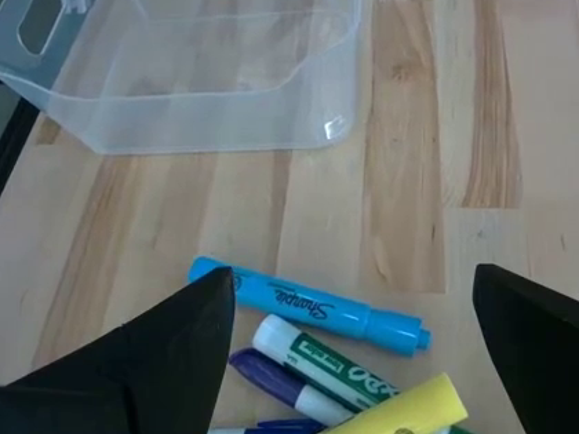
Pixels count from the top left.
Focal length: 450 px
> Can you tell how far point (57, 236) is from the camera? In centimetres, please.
Around 27.6 cm
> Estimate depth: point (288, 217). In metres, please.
Around 0.253 m
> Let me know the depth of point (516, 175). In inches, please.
Around 9.4 in
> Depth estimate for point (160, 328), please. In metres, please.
Around 0.075 m
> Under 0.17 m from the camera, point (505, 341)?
Yes
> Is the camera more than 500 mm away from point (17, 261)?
No
